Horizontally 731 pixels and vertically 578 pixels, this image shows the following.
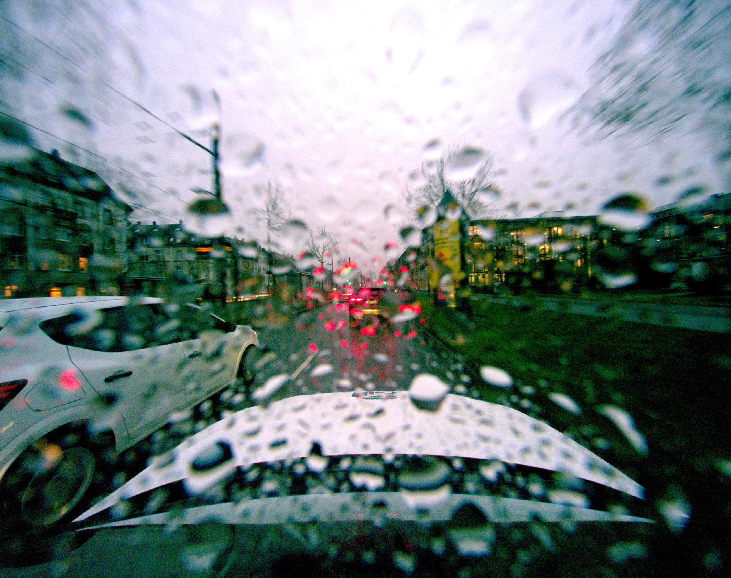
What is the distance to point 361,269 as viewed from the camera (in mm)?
10386

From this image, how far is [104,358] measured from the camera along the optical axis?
2135 millimetres

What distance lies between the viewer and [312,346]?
23.3ft

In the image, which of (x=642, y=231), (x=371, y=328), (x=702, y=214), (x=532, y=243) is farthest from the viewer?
(x=532, y=243)

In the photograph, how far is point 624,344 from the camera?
17.3ft

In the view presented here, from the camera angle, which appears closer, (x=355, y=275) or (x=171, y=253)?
(x=355, y=275)

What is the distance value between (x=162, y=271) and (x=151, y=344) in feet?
223

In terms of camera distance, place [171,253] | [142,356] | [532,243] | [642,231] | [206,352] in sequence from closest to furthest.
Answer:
[142,356] → [206,352] → [642,231] → [532,243] → [171,253]

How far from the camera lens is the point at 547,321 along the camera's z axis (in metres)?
8.64

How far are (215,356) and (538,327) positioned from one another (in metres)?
8.11

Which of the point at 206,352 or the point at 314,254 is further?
the point at 314,254

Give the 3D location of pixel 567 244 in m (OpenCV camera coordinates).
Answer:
(19.25, -4.16, 26.70)

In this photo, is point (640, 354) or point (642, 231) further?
point (642, 231)

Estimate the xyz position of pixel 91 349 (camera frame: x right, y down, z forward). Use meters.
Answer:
(-2.08, 0.46, 2.04)

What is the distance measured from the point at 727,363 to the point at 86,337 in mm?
7304

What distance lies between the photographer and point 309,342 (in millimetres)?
7543

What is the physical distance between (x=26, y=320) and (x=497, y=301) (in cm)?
1760

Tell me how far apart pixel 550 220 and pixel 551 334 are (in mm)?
61020

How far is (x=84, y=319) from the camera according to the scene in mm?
2116

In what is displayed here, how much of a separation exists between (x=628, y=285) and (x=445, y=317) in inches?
802

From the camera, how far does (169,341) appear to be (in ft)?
9.51

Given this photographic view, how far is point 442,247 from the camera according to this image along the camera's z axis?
1085cm

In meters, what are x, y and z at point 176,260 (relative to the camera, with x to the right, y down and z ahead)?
(-40.89, -5.55, 57.50)
